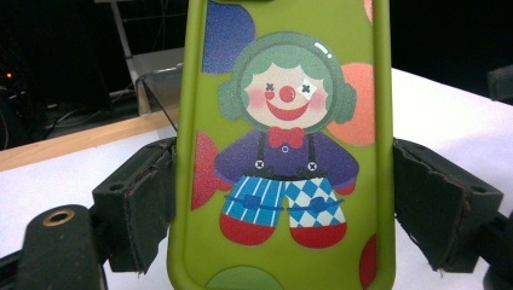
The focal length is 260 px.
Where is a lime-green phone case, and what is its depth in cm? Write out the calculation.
Location: (282, 225)
Opposite edges: (178, 145), (391, 145)
Apparent size = 391 - 178 = 213 px
Physical size: about 6.8 cm
Depth = focal length * physical size / apparent size = 260 * 6.8 / 213 = 8.3 cm
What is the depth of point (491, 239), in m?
0.056
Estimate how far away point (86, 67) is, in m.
1.392
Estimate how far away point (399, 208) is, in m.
0.080
